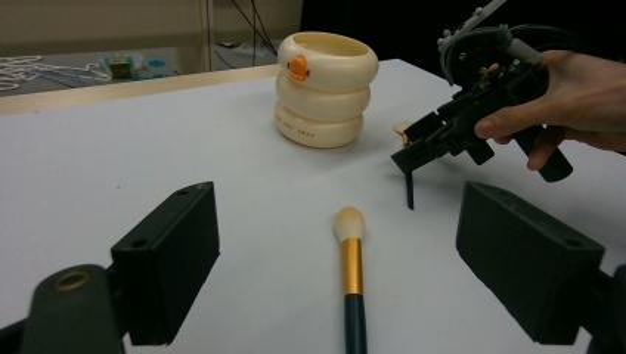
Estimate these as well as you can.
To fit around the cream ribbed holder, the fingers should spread 10 cm.
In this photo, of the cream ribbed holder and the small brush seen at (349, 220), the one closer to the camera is the small brush.
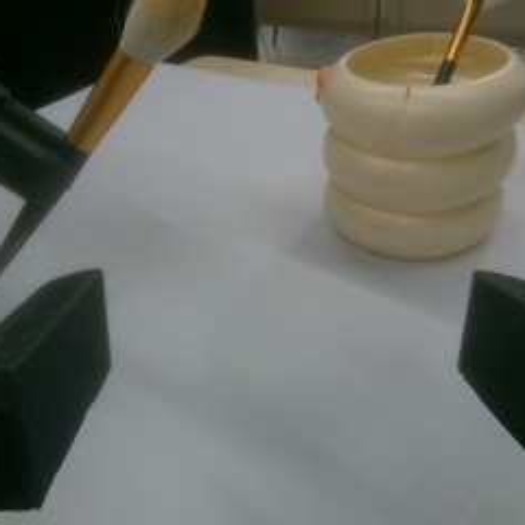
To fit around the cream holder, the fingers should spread 10 cm.
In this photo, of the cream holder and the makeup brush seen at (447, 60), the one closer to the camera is the cream holder.
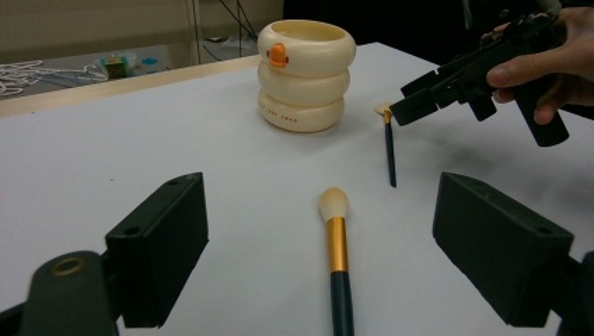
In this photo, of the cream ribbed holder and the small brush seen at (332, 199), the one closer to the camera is the small brush.
